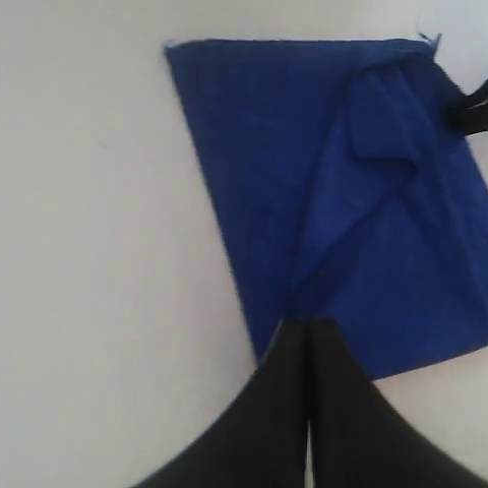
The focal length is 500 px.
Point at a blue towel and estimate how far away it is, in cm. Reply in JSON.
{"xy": [359, 219], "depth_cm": 42.3}
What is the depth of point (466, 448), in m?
0.380
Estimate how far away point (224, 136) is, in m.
0.413
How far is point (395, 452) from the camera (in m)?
0.067
